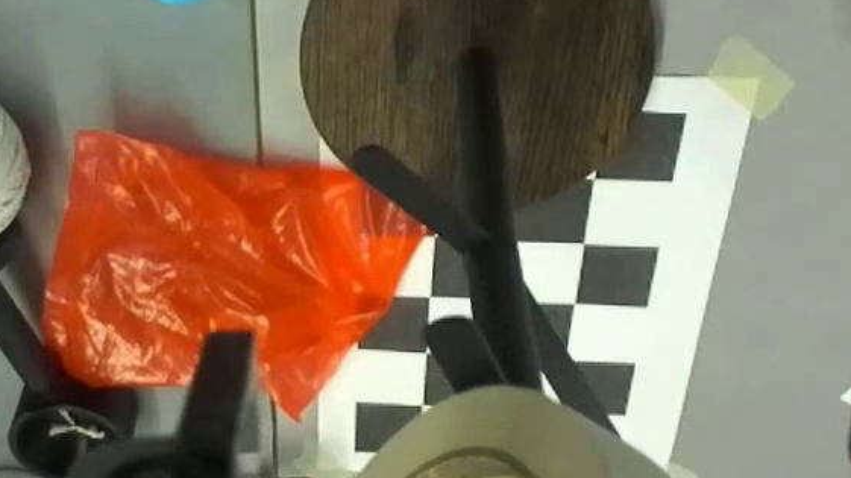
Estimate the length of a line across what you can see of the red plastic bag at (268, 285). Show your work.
Physical span ≈ 18.4 cm
Edges: (57, 252), (388, 305)
Apparent span = √((388 − 57)² + (305 − 252)²) = 335 px
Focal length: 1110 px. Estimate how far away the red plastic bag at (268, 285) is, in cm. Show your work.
Distance from the camera = focal length × physical span / apparent span = 1110 × 18.4 / 335 = 61.0 cm
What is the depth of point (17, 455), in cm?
67.2
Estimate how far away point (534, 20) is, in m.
0.531
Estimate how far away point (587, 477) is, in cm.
21.6
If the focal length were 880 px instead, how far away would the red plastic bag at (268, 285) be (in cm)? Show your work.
Distance from the camera = focal length × physical span / apparent span = 880 × 18.4 / 335 = 48.3 cm
